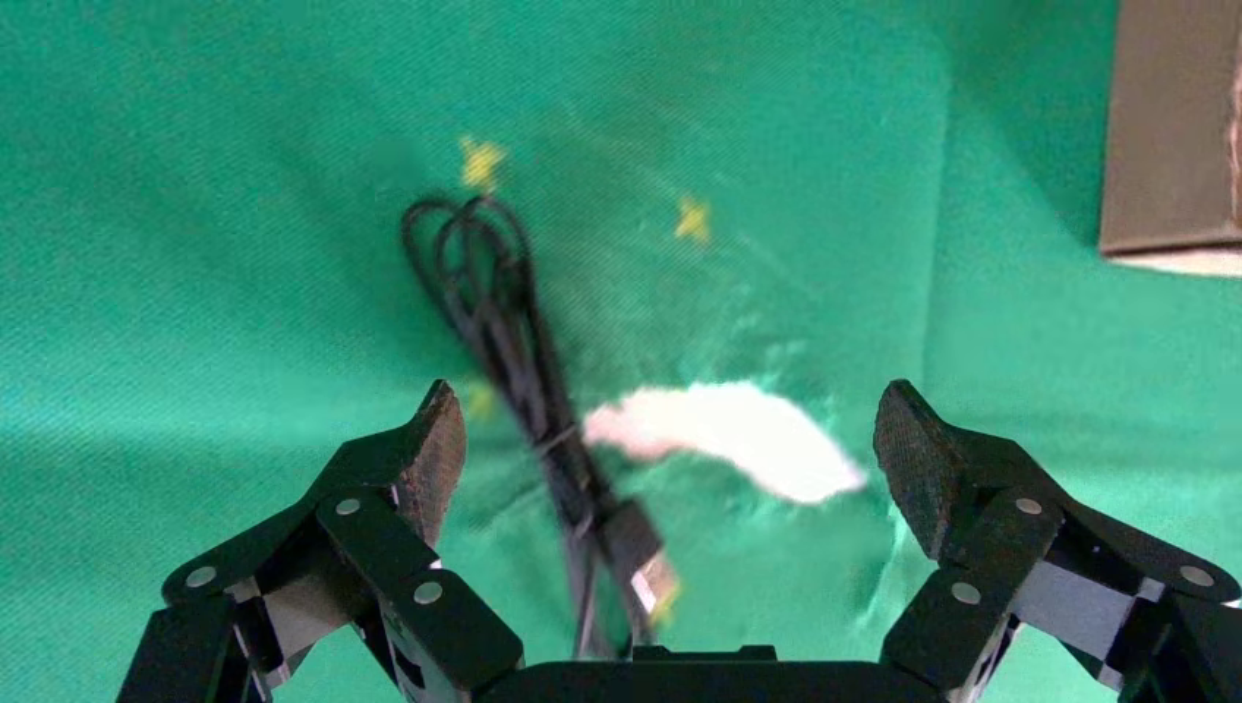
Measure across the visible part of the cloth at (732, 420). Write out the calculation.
True size ~ 2.8 cm
Edge pixels: (722, 461), (743, 380)
Size in the image = sqrt((743 - 722)**2 + (461 - 380)**2) = 84 px
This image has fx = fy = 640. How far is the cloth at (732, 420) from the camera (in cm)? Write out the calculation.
Distance = focal length * true size / size in the image = 640 * 2.8 / 84 = 21.3 cm
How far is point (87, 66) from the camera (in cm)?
15.9
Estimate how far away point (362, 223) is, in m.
0.178
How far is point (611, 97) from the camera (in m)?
0.195
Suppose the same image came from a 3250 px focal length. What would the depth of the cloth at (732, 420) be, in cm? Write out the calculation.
Distance = focal length * true size / size in the image = 3250 * 2.8 / 84 = 108.3 cm
